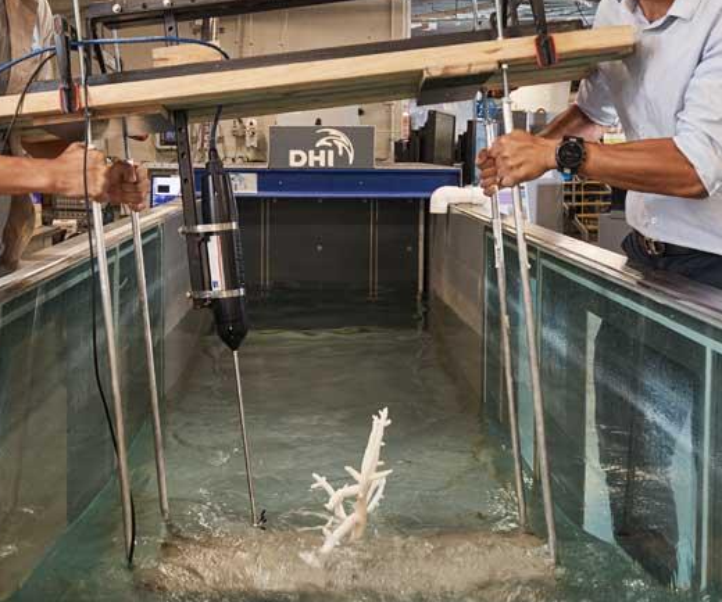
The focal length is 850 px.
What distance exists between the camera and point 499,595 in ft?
5.16

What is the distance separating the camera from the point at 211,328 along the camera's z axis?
189 inches

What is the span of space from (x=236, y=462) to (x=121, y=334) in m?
0.64

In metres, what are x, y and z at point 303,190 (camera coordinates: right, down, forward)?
(-0.36, -0.68, 5.17)

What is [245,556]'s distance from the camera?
165 cm

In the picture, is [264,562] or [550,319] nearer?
[264,562]

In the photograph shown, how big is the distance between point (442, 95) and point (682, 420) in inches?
27.8

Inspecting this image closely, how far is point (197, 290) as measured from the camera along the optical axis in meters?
1.49

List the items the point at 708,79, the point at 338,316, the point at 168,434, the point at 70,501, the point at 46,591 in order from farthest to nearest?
the point at 338,316 > the point at 168,434 > the point at 70,501 > the point at 46,591 > the point at 708,79

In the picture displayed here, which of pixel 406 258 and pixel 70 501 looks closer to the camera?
pixel 70 501

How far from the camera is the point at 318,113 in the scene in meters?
7.27

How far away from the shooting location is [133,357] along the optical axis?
263cm

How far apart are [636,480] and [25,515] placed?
3.87 ft

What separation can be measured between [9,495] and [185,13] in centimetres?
92

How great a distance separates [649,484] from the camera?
5.35ft

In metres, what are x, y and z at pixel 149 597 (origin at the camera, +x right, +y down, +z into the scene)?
(-0.39, 0.54, 1.59)

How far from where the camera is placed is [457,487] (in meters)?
2.59

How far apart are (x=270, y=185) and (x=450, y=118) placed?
1801 mm

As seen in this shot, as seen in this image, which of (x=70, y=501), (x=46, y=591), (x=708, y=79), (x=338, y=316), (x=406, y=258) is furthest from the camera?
(x=406, y=258)

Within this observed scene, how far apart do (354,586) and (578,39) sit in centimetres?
104

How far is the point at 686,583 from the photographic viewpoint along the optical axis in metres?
1.49

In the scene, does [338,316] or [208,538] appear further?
[338,316]

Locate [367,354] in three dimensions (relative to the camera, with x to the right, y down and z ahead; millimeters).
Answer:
(29, 261, 4268)
